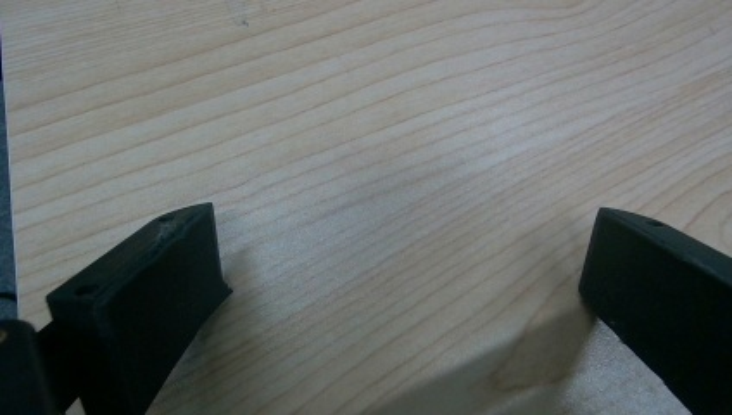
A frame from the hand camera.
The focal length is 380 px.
* **proximity winner point (178,132) vs point (311,332):** point (311,332)
* **point (594,263) depth estimate (mm):** 82
* **point (26,303) distance to camera (mm):** 95
* **point (328,153) depth estimate (mm):** 114
* **estimated 3D distance, point (88,111) to point (594,263) (mm):** 151
* **point (88,111) depth estimate (mm):** 120
